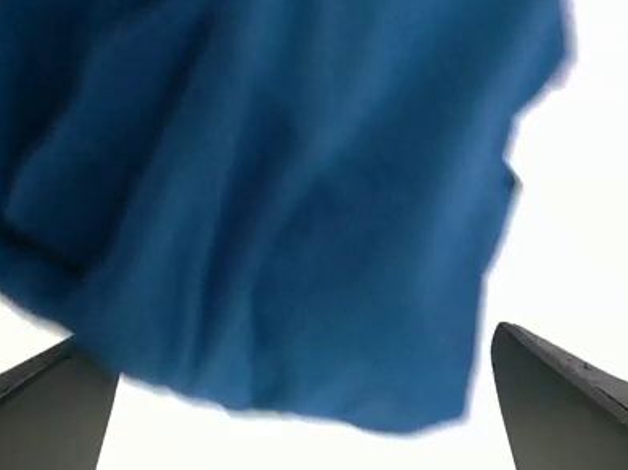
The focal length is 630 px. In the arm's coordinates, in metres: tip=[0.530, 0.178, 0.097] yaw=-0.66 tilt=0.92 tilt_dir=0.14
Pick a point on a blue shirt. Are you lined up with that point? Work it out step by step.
Blue shirt: pixel (277, 144)
Going straight down, the gripper lands at: (276, 327)
Error right in the image ≈ 0.008 m
Error up in the image ≈ 0.044 m
Image right, in the arm's axes = (cos(yaw), sin(yaw)) = (cos(-0.66), sin(-0.66)) = (0.790, -0.613)
Image up, in the arm's axes = (-sin(yaw), cos(yaw)) = (0.613, 0.790)
Move = error right × image right + error up × image up = 0.008 × (0.790, -0.613) + 0.044 × (0.613, 0.790) = (0.033, 0.030) m
New position = tip + move = (0.530, 0.178) + (0.033, 0.030) = (0.563, 0.208) m
Distance to move = √(0.033² + 0.030²) = 0.045 m
Lined up (within 0.02 m)? 0.045 ≥ 0.02, so no
